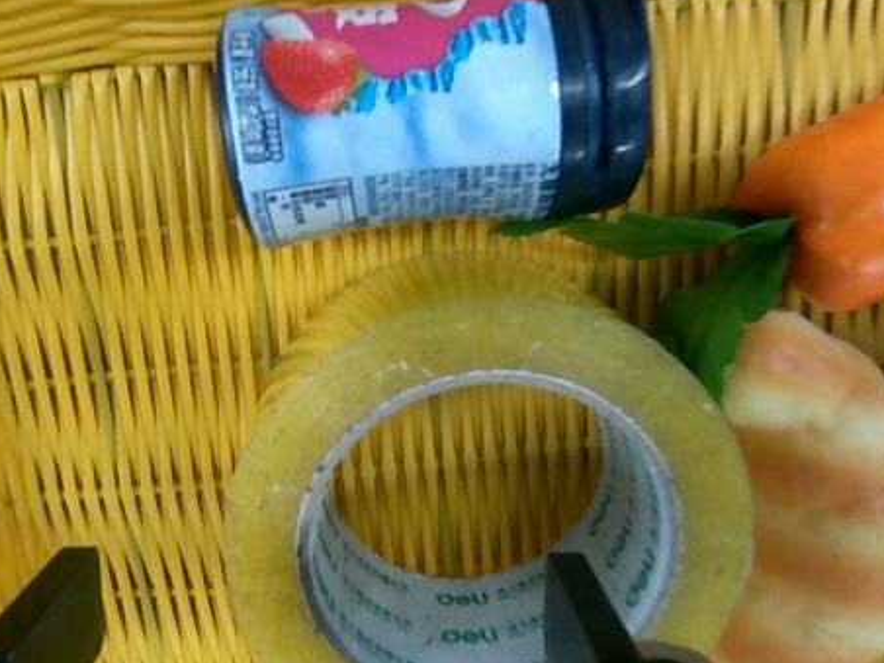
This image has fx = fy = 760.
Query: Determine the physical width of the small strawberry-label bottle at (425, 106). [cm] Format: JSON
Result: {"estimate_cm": 4.1}
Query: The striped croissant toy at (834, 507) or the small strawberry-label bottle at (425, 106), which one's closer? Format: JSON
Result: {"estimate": "small strawberry-label bottle"}
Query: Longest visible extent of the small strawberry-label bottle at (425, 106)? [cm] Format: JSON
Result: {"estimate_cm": 7.8}
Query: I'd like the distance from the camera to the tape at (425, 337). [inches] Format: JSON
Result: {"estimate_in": 5.9}
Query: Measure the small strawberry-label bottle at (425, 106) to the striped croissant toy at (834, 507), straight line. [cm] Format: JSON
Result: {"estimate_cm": 13.4}
